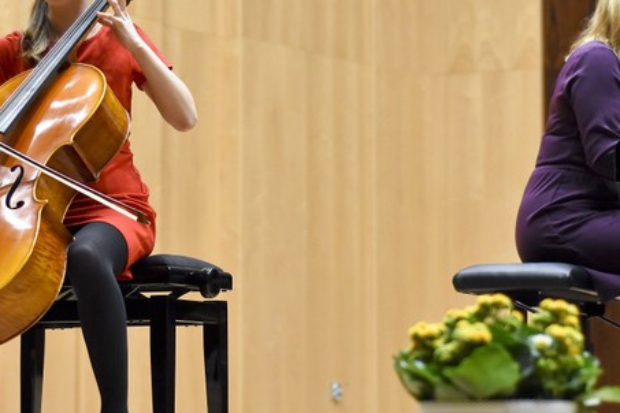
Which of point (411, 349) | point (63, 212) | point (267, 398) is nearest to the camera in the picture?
point (411, 349)

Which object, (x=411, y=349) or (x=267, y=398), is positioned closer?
(x=411, y=349)

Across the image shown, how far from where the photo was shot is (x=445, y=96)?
40.3ft

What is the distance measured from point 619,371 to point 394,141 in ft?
4.99

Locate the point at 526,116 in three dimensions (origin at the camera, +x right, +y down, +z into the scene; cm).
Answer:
(82, -34, 1195)

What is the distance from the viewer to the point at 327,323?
11.8 metres

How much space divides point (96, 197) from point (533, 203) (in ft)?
5.15

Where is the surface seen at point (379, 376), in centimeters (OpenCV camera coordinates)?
(27, 66, 1213)

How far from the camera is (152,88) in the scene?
6196 millimetres

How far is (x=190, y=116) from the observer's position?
6257mm

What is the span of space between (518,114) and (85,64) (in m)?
6.09

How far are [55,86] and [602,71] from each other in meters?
1.49

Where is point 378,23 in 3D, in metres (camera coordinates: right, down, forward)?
(0.27, -0.71, 12.25)

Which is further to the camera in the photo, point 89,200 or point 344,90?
point 344,90

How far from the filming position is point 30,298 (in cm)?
546

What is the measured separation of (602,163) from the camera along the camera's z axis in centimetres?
673

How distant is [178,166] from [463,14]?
1.72 m

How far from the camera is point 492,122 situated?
1207cm

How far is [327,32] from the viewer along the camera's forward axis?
1195cm

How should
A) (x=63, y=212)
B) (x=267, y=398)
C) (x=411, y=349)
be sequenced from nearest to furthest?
(x=411, y=349), (x=63, y=212), (x=267, y=398)

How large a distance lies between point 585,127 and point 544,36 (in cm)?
509

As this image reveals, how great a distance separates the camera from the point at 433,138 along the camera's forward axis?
12292 mm

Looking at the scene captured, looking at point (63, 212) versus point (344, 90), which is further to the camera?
point (344, 90)
